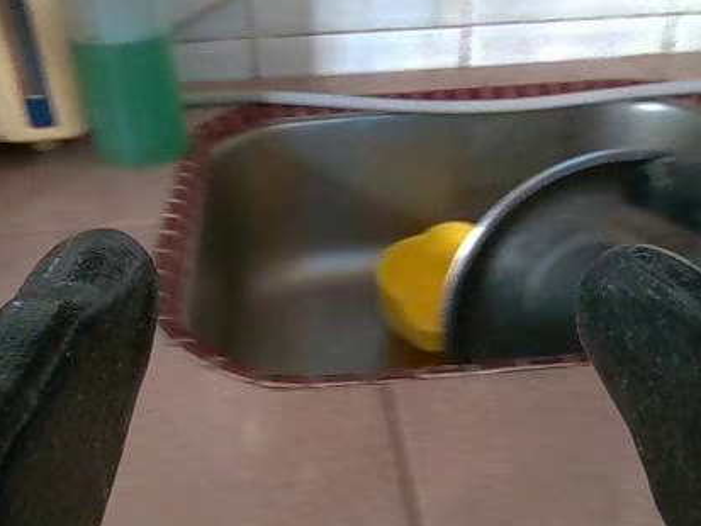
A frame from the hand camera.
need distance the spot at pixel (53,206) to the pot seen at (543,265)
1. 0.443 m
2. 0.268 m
2

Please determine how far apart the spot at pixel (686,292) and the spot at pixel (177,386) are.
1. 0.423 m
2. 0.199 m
2

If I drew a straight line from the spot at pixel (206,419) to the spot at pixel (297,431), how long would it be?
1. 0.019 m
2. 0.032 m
2

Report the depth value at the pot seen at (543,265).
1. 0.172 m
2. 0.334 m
2

